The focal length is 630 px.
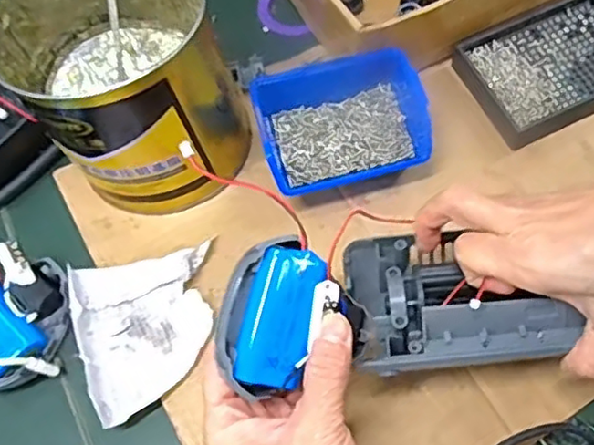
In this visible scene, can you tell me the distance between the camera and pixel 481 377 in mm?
371

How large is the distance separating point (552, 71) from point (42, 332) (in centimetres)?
38.8

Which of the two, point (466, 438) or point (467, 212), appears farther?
point (466, 438)

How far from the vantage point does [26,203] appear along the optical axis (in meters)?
0.469

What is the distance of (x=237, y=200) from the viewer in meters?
0.442

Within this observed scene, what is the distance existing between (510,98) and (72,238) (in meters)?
0.318

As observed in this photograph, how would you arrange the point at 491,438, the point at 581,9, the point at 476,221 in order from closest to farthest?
the point at 476,221 → the point at 491,438 → the point at 581,9

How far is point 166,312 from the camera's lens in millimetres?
409

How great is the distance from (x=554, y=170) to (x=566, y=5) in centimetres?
14.0

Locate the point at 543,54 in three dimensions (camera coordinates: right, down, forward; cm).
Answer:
(18.8, -12.8, 45.4)

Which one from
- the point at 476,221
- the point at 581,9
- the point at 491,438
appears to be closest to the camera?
the point at 476,221

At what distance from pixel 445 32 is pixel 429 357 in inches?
10.32

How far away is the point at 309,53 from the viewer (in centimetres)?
49.3

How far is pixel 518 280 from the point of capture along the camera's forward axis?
29.9cm

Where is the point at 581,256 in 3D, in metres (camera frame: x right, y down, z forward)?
(0.134, 0.016, 0.278)

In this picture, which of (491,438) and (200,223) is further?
(200,223)

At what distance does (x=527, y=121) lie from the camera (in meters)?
0.428

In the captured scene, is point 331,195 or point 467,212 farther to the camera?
point 331,195

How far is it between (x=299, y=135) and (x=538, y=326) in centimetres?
21.3

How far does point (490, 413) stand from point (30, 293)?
0.285 metres

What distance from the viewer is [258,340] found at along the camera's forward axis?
31.3 centimetres

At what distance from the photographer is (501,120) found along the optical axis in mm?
437

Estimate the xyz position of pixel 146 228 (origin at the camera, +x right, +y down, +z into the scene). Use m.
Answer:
(-0.097, 0.004, 0.444)
